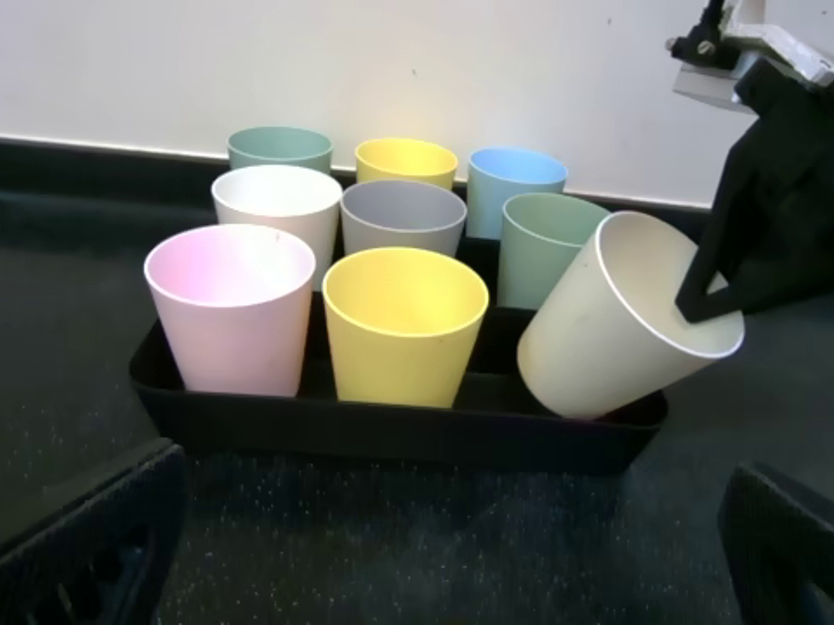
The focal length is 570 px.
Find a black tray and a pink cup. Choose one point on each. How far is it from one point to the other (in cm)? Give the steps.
Black tray: pixel (497, 433), depth ≈ 26.0 cm
Pink cup: pixel (226, 271), depth ≈ 28.3 cm
Gap across the image ≈ 15.4 cm
Depth gap = 28.3 − 26.0 = 2.3 cm
Distance = √(gap across the image² + depth gap²) = √(15.4² + 2.3²) = 15.6 cm
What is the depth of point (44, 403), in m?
0.289
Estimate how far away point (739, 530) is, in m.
0.087
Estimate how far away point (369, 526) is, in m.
0.250
